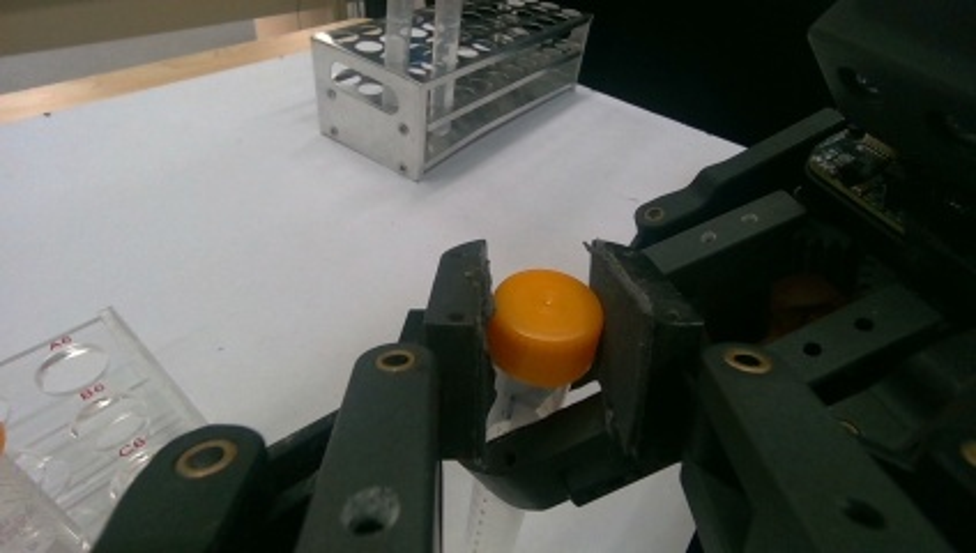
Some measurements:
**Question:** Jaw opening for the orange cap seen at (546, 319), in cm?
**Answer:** Around 2.0 cm across.

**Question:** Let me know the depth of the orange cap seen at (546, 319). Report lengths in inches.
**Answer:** Approximately 3.8 in.

